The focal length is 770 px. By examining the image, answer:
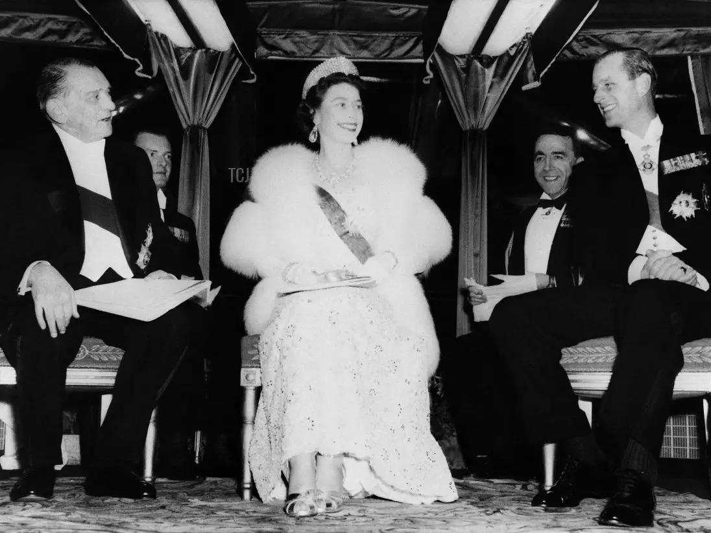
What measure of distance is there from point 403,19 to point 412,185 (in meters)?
2.56

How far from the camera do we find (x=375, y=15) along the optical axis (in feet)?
17.6

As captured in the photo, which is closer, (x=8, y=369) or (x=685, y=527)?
(x=685, y=527)

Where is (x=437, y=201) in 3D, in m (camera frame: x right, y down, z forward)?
(0.61, -0.48, 5.76)

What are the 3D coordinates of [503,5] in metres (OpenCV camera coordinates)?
(0.93, -1.65, 4.87)

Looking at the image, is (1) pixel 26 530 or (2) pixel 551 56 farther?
(2) pixel 551 56

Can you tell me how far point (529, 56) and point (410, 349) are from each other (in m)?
3.12

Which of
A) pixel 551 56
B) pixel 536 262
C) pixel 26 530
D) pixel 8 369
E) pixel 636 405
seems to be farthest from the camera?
pixel 551 56

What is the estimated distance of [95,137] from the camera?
11.5 ft

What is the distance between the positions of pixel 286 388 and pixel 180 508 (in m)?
0.57

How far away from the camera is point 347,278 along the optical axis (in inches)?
114

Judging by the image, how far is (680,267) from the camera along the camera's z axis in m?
2.96

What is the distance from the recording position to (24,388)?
297 cm

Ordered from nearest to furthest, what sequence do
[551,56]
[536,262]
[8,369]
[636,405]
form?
1. [636,405]
2. [8,369]
3. [536,262]
4. [551,56]

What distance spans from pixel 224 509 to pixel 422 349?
963 millimetres

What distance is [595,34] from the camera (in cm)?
516

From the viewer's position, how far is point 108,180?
346 cm

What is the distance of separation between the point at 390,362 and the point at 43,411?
1.34m

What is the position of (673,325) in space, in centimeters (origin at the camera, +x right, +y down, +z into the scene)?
(115, 21, 279)

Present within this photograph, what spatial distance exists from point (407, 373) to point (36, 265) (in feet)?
5.00

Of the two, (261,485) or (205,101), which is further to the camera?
(205,101)

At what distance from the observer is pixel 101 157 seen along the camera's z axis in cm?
349

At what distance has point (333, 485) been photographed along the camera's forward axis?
107 inches
